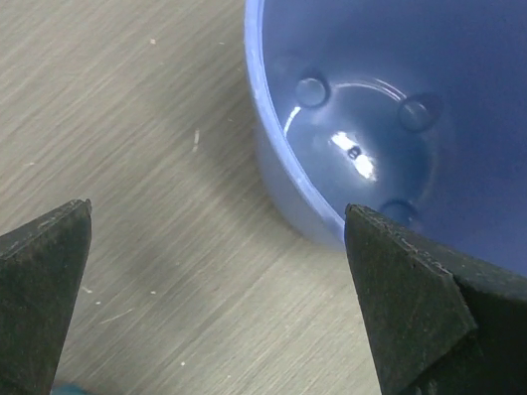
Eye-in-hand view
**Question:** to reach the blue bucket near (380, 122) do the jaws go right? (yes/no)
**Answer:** yes

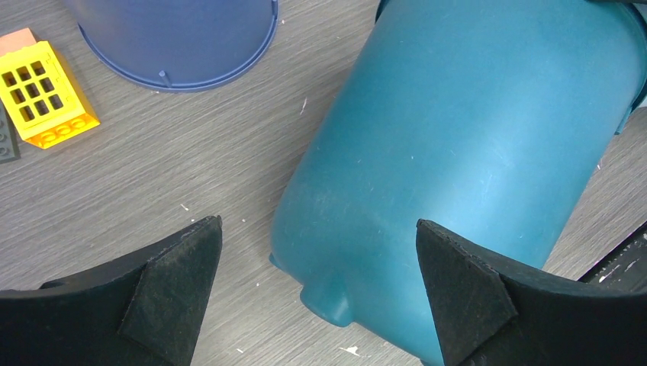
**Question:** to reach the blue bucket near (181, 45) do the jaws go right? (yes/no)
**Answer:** no

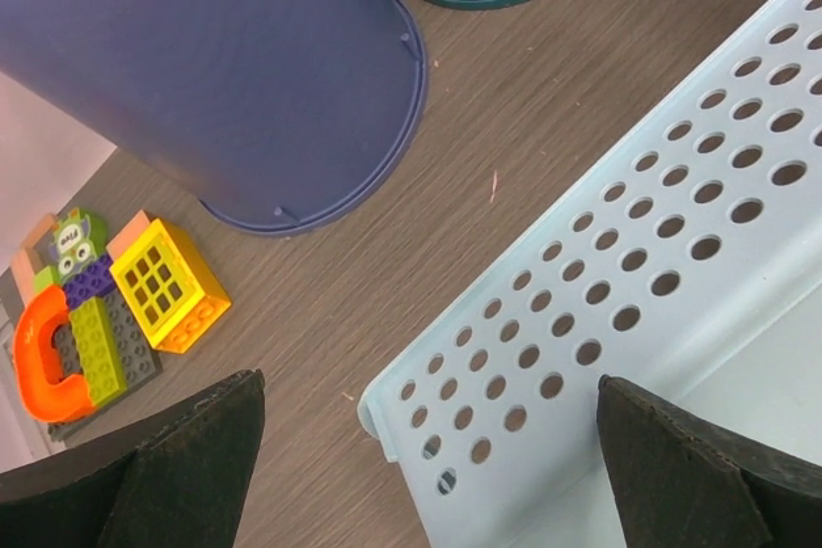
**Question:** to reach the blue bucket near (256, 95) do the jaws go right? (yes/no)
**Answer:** no

